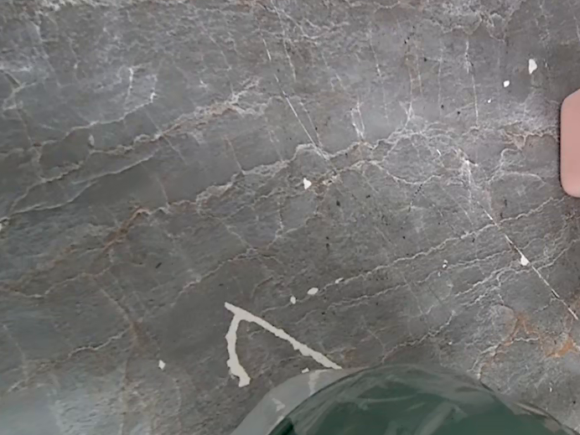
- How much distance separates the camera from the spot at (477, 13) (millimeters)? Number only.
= 225
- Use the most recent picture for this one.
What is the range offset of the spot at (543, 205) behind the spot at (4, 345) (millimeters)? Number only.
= 48
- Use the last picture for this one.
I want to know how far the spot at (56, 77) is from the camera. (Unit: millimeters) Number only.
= 186
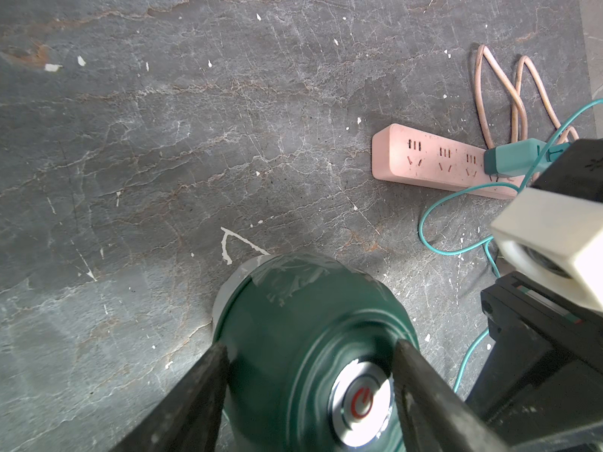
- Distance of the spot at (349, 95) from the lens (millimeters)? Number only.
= 230
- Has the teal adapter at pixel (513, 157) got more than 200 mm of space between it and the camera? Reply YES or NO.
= YES
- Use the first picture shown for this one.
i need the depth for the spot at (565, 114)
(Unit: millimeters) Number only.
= 224
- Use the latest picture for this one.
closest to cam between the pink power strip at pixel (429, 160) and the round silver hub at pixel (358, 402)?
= round silver hub
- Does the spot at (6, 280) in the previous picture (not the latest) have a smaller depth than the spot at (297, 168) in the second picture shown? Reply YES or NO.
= YES
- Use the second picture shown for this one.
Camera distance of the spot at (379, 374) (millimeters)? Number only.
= 92
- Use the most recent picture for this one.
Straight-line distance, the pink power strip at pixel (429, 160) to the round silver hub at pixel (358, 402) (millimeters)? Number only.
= 211
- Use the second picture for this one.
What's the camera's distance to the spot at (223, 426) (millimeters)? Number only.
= 178
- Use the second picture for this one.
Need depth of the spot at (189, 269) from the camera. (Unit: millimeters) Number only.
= 171
